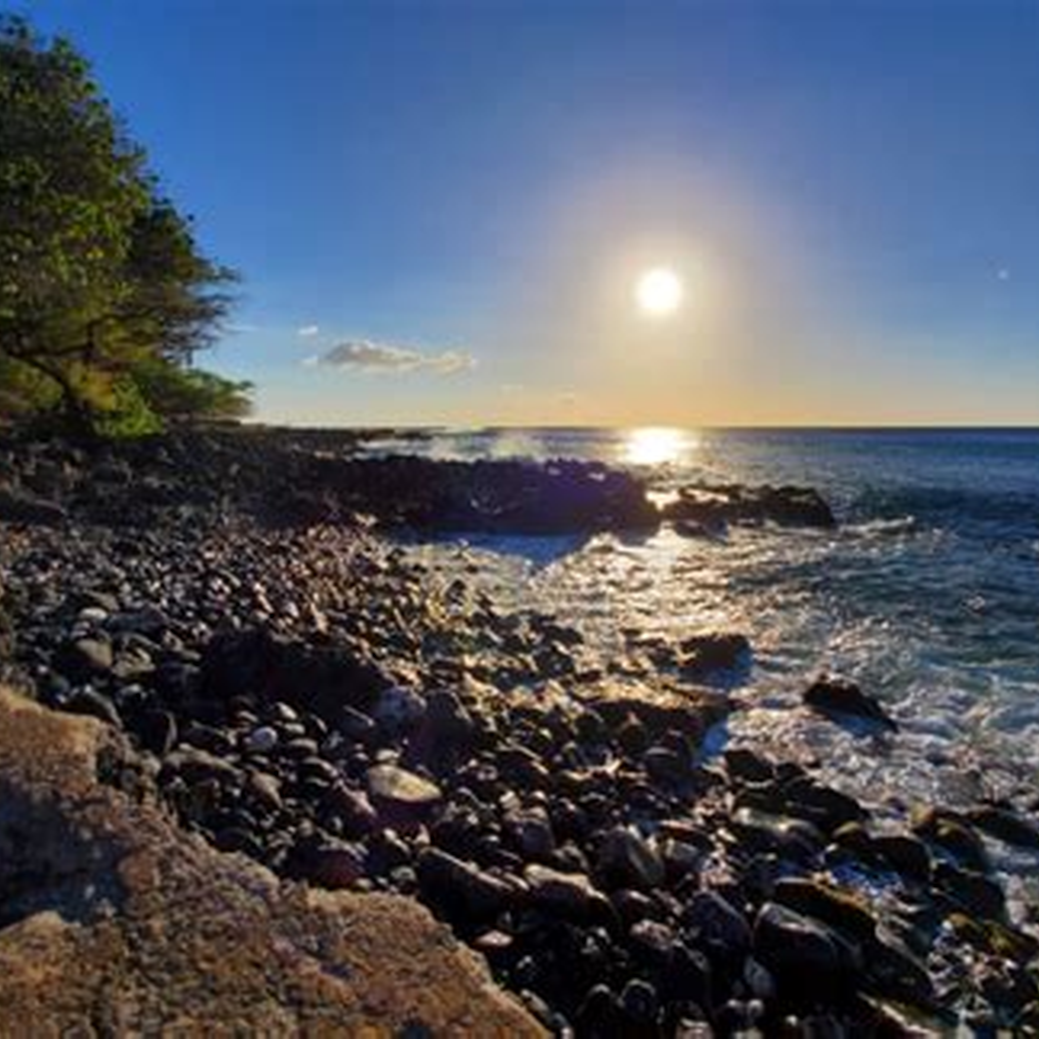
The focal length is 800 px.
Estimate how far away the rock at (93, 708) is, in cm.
477.3
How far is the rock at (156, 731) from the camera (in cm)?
491.0
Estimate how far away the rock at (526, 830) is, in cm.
462.5
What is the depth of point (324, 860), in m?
3.844
